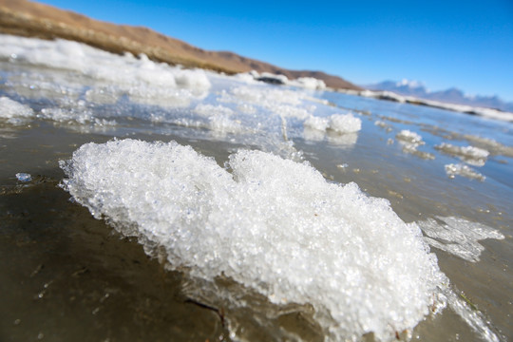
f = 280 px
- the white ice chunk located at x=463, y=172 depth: 28.7 inches.
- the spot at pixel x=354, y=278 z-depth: 11.0 inches.
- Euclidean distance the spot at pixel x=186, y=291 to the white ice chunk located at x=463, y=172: 30.2 inches.
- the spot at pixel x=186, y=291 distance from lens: 10.5 inches.
